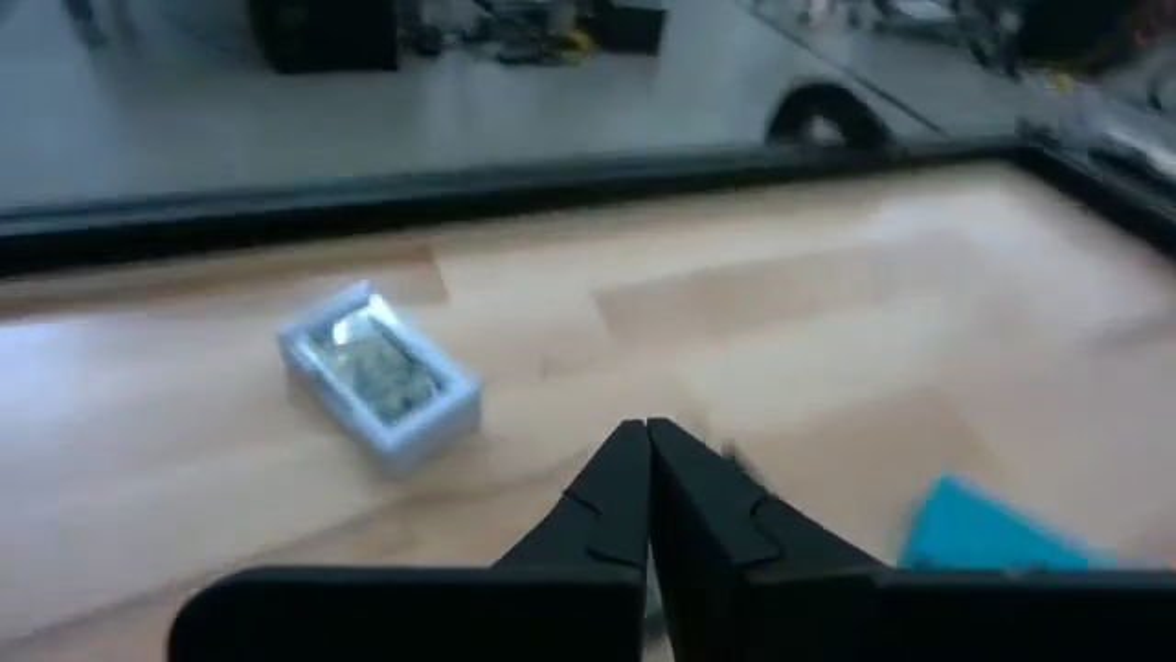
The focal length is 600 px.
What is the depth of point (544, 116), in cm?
232.8
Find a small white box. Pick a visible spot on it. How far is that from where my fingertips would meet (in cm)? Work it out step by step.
Where the fingertips would meet: pixel (648, 441), depth ≈ 11.0 cm
Small white box: pixel (386, 379), depth ≈ 18.3 cm
Forward = object depth - fingertip depth = 18.3 - 11.0 = 7.3 cm
Right of the fingertips ≈ -7.3 cm
Down from the fingertips ≈ -0.6 cm
Distance = √(forward² + right² + down²) = √(7.3² + (-7.3)² + (-0.6)²) = 10.3 cm
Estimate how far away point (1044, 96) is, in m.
3.141
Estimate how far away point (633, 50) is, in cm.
285.8
